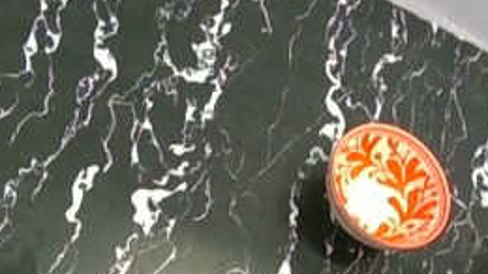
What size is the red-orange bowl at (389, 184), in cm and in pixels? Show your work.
Actual span ≈ 11.1 cm
Edges: (388, 124), (388, 248)
Span in pixels = 248 - 124 = 124 px
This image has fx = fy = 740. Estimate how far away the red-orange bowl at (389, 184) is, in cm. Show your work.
Distance = focal length · actual span / span in pixels = 740 · 11.1 / 124 = 66.2 cm
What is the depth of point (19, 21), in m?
0.624
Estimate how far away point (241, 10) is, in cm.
72.2
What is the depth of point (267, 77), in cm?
69.7
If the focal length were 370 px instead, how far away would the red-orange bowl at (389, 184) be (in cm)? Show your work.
Distance = focal length · actual span / span in pixels = 370 · 11.1 / 124 = 33.1 cm
